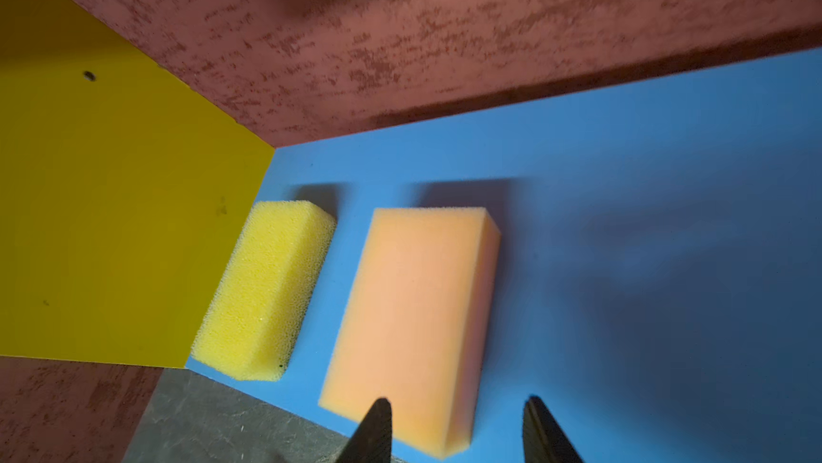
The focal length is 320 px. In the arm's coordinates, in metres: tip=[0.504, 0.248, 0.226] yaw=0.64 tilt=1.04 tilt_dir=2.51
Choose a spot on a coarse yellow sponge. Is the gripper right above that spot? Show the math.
Coarse yellow sponge: pixel (252, 320)
Spot straight below the gripper: (510, 418)
Offset right in the image ≈ -0.156 m
Offset up in the image ≈ 0.054 m
Image right, in the arm's axes = (cos(yaw), sin(yaw)) = (cos(0.64), sin(0.64)) = (0.802, 0.597)
Image up, in the arm's axes = (-sin(yaw), cos(yaw)) = (-0.597, 0.802)
Move = offset right · image right + offset up · image up = -0.156 · (0.802, 0.597) + 0.054 · (-0.597, 0.802) = (-0.157, -0.050) m
Target = tip + move = (0.504, 0.248) + (-0.157, -0.050) = (0.347, 0.198) m
Length of the move = √((-0.157)² + (-0.050)²) = 0.165 m
Lined up (within 0.02 m)? 0.165 ≥ 0.02, so no
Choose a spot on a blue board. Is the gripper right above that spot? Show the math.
Blue board: pixel (703, 203)
Spot straight below the gripper: (510, 418)
Offset right in the image ≈ 0.096 m
Offset up in the image ≈ 0.077 m
Image right, in the arm's axes = (cos(yaw), sin(yaw)) = (cos(0.64), sin(0.64)) = (0.802, 0.597)
Image up, in the arm's axes = (-sin(yaw), cos(yaw)) = (-0.597, 0.802)
Move = offset right · image right + offset up · image up = 0.096 · (0.802, 0.597) + 0.077 · (-0.597, 0.802) = (0.031, 0.119) m
Target = tip + move = (0.504, 0.248) + (0.031, 0.119) = (0.535, 0.367) m
Length of the move = √(0.031² + 0.119²) = 0.123 m
Lined up (within 0.02 m)? 0.123 ≥ 0.02, so no
